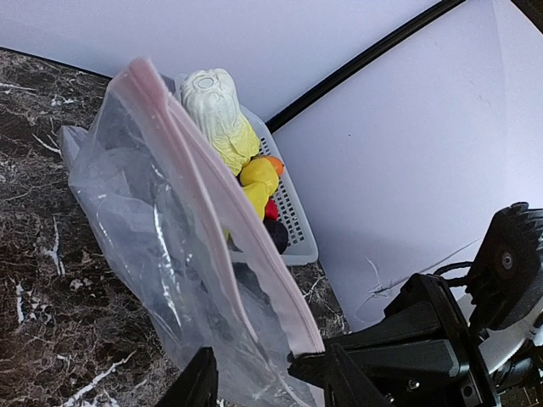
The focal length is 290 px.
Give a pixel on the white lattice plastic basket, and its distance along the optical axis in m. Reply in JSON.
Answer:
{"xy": [297, 233], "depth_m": 0.539}

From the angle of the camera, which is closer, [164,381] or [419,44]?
[164,381]

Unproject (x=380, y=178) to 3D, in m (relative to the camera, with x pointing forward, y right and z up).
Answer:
(0.751, 0.318, 0.071)

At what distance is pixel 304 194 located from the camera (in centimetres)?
87.7

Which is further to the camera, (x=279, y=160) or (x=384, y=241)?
(x=384, y=241)

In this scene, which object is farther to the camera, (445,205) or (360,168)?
(360,168)

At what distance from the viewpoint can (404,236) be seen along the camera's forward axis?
70.9 cm

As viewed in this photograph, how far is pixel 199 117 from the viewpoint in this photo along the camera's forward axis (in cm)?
34.7

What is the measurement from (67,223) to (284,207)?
0.389 meters

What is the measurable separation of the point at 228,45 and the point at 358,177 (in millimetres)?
489

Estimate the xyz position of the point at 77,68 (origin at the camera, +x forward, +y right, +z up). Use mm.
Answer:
(405, -333, 243)

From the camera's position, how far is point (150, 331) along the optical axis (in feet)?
1.002

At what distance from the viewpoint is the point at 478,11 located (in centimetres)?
56.8

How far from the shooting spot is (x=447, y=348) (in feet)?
0.367

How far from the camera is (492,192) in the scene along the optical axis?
579mm

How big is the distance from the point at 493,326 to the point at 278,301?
10.0cm

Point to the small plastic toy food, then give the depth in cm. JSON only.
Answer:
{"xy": [254, 178], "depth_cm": 46.9}

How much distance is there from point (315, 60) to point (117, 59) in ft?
1.684

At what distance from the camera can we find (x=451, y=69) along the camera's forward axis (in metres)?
0.635
